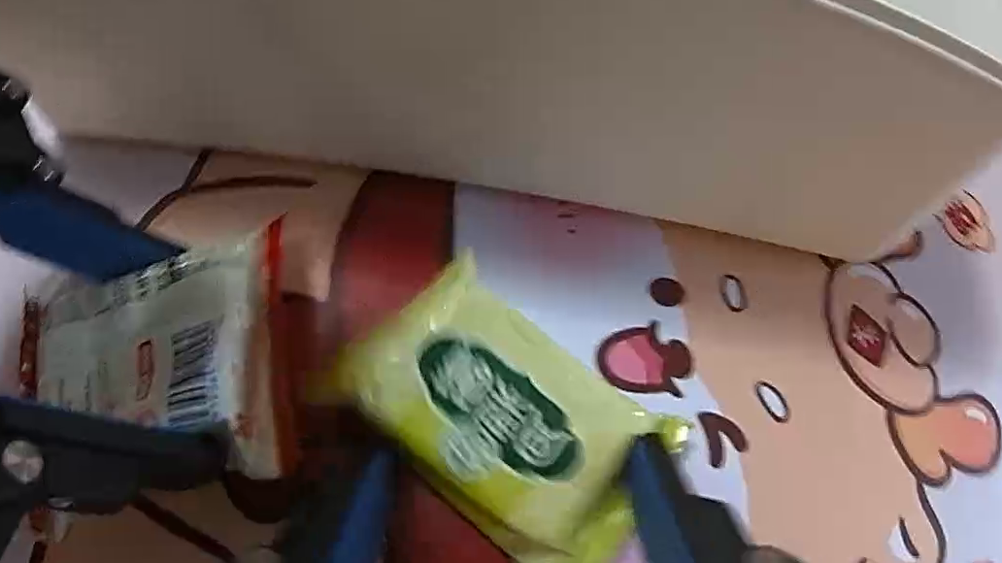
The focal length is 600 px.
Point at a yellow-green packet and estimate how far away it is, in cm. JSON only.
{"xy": [520, 433], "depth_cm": 11.7}
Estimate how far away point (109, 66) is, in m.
0.12
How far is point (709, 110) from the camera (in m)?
0.12
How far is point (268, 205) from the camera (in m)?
0.15
